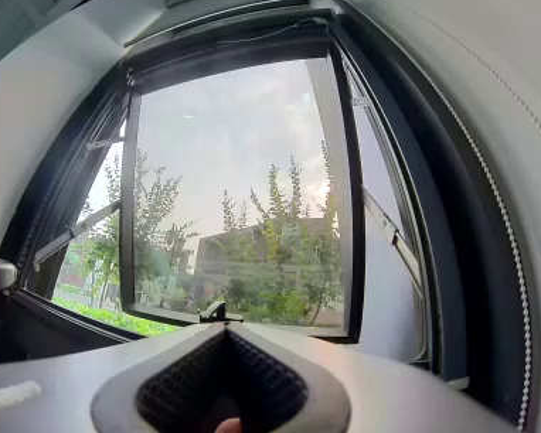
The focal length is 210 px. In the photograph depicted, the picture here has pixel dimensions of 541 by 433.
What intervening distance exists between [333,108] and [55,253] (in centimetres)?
80.1

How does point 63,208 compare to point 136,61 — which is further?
point 136,61

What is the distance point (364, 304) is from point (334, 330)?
93 mm

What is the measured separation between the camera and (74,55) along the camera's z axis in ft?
1.188

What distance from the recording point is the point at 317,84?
0.562 metres

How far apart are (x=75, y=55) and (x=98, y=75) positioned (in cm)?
10.0

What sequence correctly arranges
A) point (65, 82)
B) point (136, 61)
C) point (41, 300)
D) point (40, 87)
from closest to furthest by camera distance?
point (41, 300), point (40, 87), point (65, 82), point (136, 61)

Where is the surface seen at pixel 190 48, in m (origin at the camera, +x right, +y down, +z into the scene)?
(-0.217, -0.508, 0.520)

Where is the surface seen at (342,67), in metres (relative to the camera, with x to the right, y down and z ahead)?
(0.199, -0.383, 0.501)

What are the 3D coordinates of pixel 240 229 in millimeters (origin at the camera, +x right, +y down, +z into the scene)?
(-79, 36, 562)

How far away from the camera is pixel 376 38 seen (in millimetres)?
344

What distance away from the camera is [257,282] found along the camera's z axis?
0.549 metres

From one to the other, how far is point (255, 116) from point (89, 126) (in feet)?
1.538

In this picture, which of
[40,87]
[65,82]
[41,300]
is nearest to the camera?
[41,300]

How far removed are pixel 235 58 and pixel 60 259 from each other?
73.8cm

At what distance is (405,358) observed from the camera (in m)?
0.372

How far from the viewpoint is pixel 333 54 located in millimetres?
510

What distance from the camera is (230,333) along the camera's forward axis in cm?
9.7

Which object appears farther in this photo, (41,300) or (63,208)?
(63,208)

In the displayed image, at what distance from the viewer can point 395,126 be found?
10.89 inches

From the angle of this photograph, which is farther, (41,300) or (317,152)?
(317,152)

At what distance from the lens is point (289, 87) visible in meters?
0.570

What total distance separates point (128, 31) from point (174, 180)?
65.1 centimetres
